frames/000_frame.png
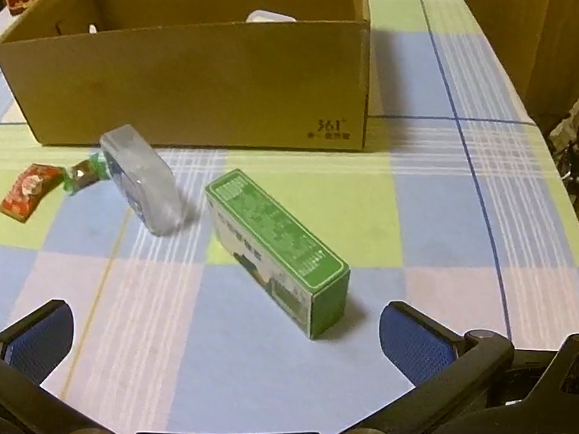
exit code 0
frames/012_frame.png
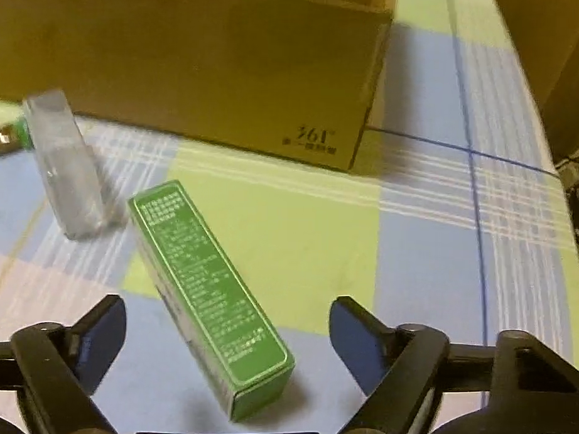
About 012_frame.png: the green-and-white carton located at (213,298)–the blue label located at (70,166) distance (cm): 11.6
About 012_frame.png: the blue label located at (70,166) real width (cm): 3.5
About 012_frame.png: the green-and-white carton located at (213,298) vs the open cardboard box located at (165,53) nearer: green-and-white carton
